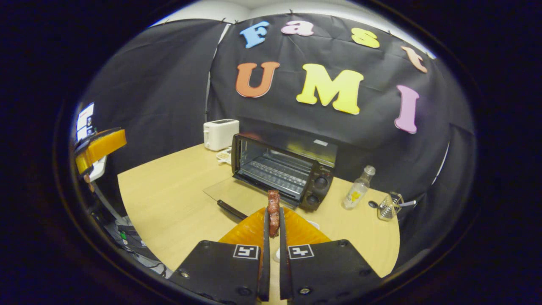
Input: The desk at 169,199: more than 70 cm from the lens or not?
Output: No
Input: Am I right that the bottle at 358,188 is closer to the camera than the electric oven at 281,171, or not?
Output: Yes
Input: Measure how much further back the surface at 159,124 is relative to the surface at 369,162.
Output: Approx. 17.3 cm
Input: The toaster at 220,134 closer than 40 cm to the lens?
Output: No
